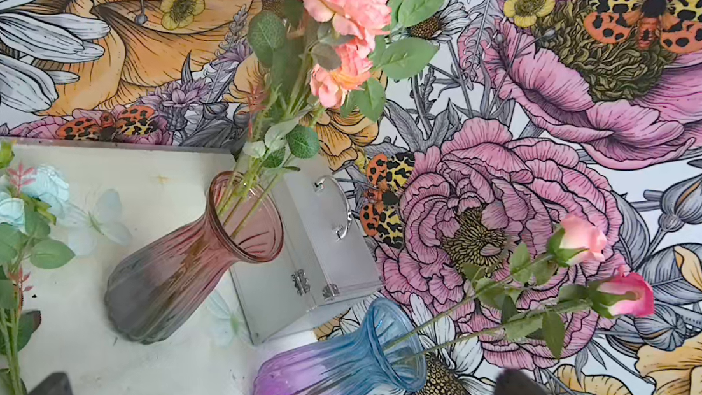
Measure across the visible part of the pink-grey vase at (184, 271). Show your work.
Actual size ≈ 23.4 cm
Endpoints: (117, 331), (268, 197)
Apparent size = √((268 − 117)² + (331 − 197)²) = 202 px
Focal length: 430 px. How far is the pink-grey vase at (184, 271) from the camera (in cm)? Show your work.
Depth = focal length × actual size / apparent size = 430 × 23.4 / 202 = 49.8 cm
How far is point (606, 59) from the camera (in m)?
0.586
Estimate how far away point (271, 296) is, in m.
0.637
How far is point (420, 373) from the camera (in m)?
0.501
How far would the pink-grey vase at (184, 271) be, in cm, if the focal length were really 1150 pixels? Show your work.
Depth = focal length × actual size / apparent size = 1150 × 23.4 / 202 = 133.2 cm
